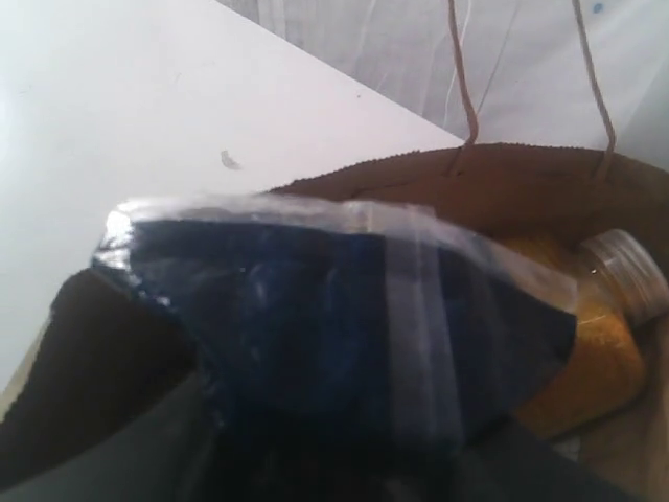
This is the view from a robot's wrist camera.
The hand is nearer to either the bag at pixel (x=502, y=174) or the yellow bottle at pixel (x=596, y=355), and that one is the yellow bottle.
